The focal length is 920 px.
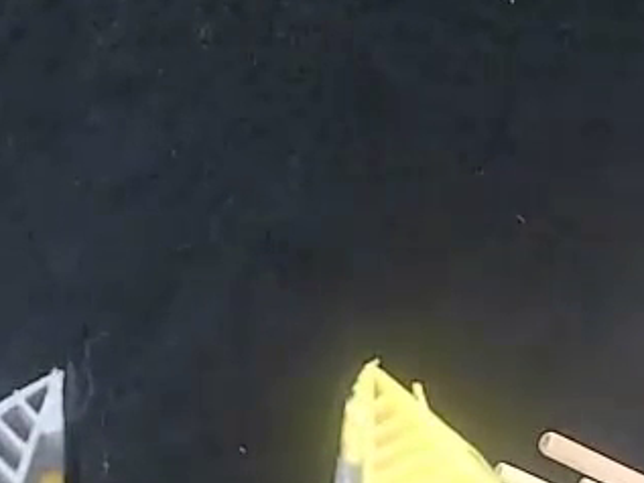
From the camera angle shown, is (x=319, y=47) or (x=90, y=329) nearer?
(x=90, y=329)

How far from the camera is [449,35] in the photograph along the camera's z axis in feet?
0.827

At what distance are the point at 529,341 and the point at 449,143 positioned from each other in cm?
5.3

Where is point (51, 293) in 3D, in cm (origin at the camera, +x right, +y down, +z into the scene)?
(-6.1, 1.2, 20.3)

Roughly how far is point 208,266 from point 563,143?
3.89 inches

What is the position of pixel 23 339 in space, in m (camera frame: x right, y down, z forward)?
(-0.066, 0.022, 0.198)

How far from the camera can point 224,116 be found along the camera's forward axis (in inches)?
8.95

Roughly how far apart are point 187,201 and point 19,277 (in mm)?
44

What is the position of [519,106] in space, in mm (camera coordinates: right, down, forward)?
(50, -34, 250)

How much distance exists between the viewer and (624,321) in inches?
9.36

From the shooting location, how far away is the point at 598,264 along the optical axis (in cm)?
24.1

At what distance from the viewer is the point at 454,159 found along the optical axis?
0.240 meters

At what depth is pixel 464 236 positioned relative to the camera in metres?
0.233

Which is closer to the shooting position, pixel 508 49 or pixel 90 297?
pixel 90 297

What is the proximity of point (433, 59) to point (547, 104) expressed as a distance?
32 mm

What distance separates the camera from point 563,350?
0.231 meters

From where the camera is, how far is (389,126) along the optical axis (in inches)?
9.37

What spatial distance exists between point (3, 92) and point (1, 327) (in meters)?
0.058

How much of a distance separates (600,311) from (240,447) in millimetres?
94

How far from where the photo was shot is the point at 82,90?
220 mm
